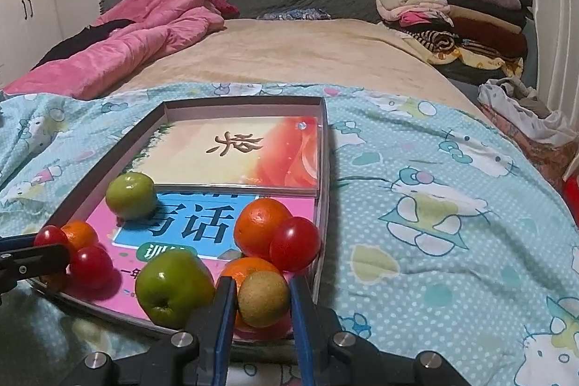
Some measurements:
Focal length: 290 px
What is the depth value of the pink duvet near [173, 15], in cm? 120 centimeters
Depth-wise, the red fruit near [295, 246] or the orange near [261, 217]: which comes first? the red fruit
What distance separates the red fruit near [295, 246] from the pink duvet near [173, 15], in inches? 61 inches
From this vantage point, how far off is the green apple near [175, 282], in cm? 13 centimeters
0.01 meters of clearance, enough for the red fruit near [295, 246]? no
